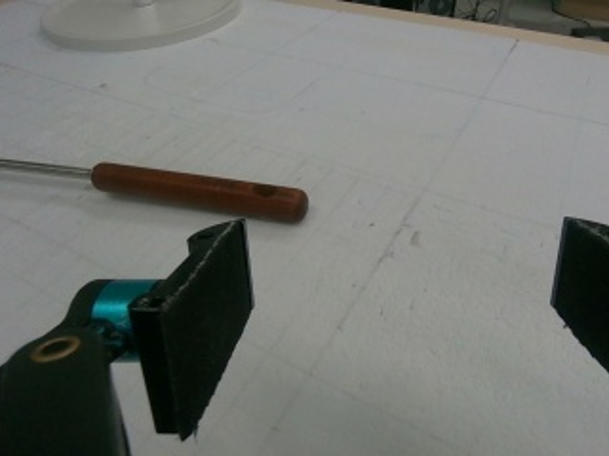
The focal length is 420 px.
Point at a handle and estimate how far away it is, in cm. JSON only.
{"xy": [198, 190], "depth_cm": 22.6}
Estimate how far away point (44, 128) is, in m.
0.303
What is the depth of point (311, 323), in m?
0.183
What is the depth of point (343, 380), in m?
0.164
